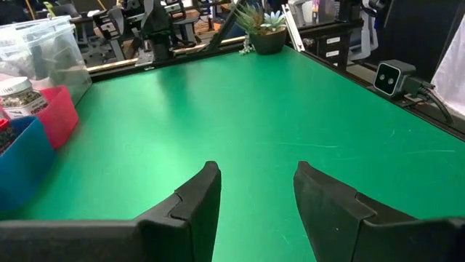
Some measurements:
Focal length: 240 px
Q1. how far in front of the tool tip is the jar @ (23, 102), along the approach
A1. Roughly 25.5 cm ahead of the tips.

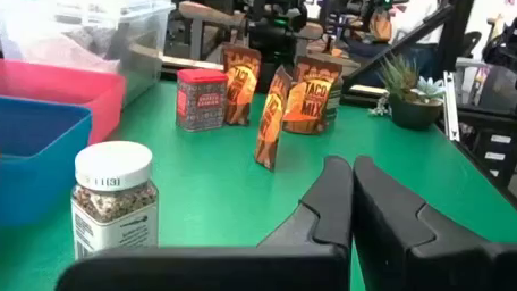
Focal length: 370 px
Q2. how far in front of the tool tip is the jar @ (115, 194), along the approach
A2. Roughly 11.8 cm ahead of the tips.

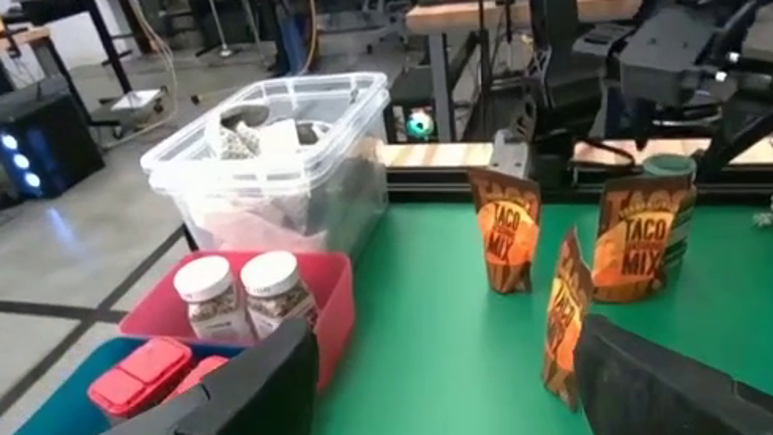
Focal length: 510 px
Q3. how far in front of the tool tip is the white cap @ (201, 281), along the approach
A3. Roughly 27.9 cm ahead of the tips.

